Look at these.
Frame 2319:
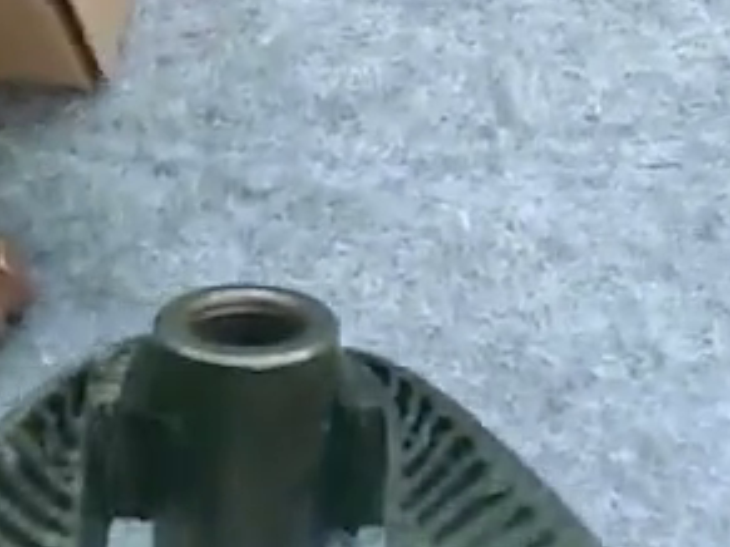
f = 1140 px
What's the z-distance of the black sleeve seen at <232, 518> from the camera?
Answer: The black sleeve seen at <232, 518> sits about 113mm away.
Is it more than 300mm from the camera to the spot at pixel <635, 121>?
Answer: No
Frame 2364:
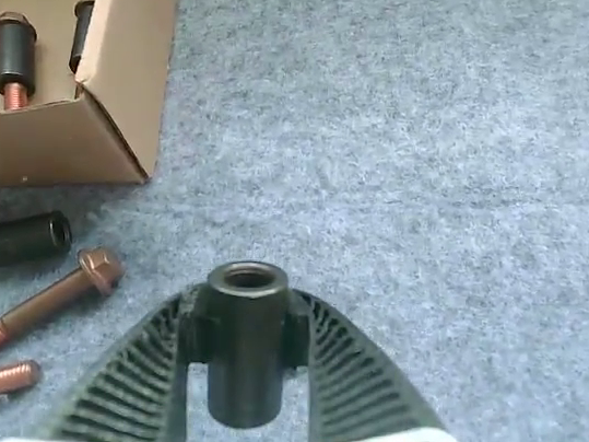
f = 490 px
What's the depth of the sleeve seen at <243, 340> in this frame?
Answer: The depth is 110mm.
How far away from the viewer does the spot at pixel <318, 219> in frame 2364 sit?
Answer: Around 219mm.
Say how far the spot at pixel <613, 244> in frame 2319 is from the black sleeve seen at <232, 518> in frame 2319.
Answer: Roughly 119mm.
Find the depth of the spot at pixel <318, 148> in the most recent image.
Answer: Somewhere near 233mm.
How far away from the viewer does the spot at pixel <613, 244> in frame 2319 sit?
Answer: 213mm or so.
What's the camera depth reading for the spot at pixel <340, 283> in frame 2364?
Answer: The camera is 206mm from the spot at pixel <340, 283> in frame 2364.
